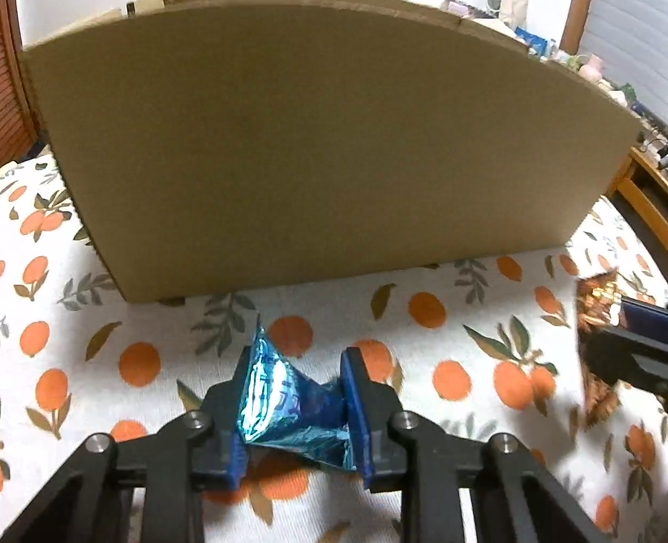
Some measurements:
> Find the distance between the point at (454, 270) and the camera. Answer in mm.
The point at (454, 270) appears at a camera distance of 180 mm.
> The point at (154, 208) is how far from the camera? Answer in mm.
The z-distance from the camera to the point at (154, 208) is 98 mm.
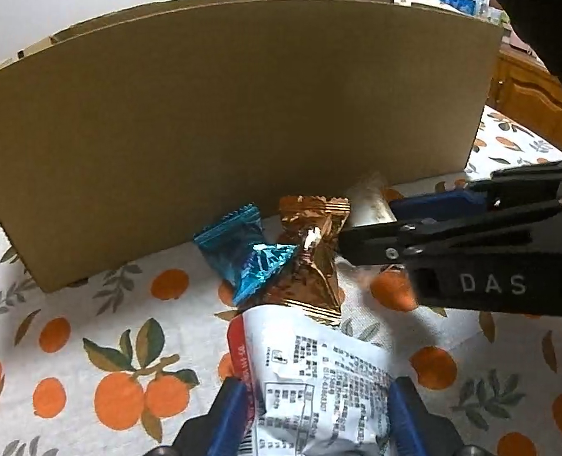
> Find the distance between the point at (334, 232) and the camera. Answer in mm.
The point at (334, 232) appears at a camera distance of 171 mm.
> The point at (485, 12) is how far from the camera? Answer in mm.
The z-distance from the camera to the point at (485, 12) is 1406 mm.
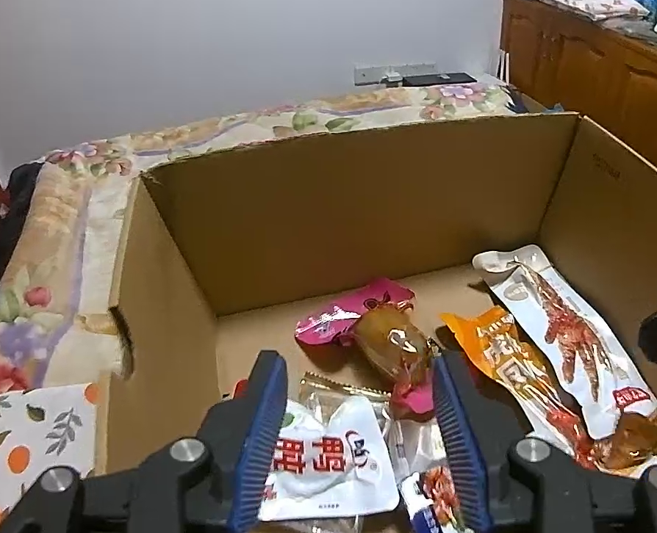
> Find the distance between the point at (474, 172) and the camera. Answer in mm.
The point at (474, 172) appears at a camera distance of 289 mm.
> The point at (285, 510) is how far from the camera? Answer in mm.
The z-distance from the camera to the point at (285, 510) is 191 mm.
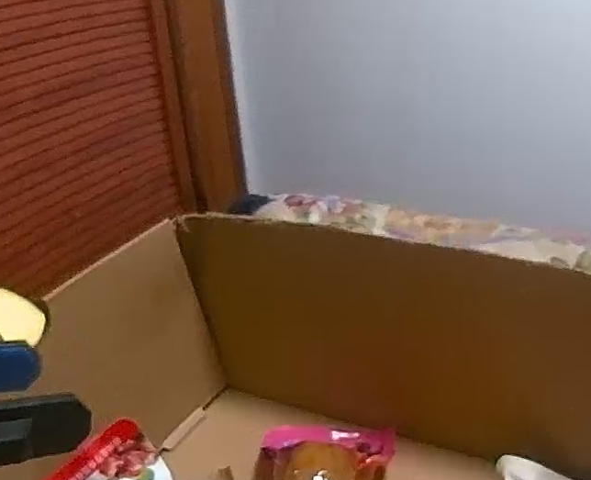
> Find the distance between the point at (196, 6) and the camera. Answer in mm.
The point at (196, 6) appears at a camera distance of 1934 mm.
> The point at (38, 66) is how far from the camera? Answer in mm.
The z-distance from the camera to the point at (38, 66) is 887 mm.
